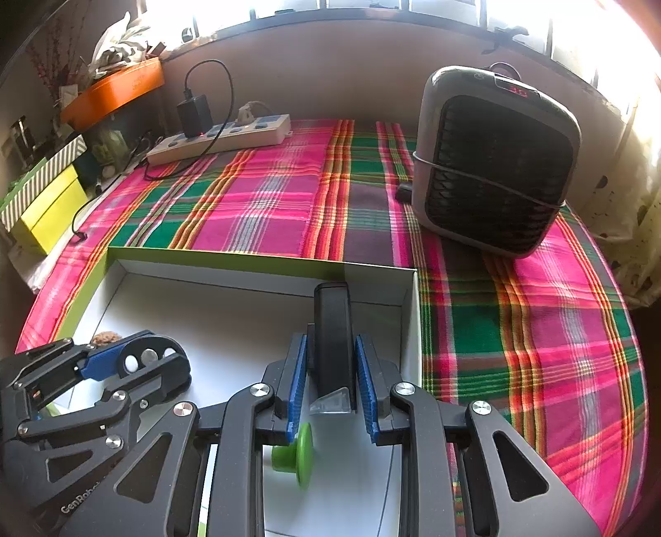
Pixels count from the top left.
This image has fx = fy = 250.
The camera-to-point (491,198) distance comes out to 13.6 centimetres.
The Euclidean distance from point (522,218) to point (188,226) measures 27.6 centimetres.
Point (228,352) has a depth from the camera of 13.8 centimetres.
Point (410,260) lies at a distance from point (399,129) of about 28.4 centimetres.
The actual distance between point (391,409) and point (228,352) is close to 10.2 centimetres.
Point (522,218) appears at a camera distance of 13.3 centimetres.
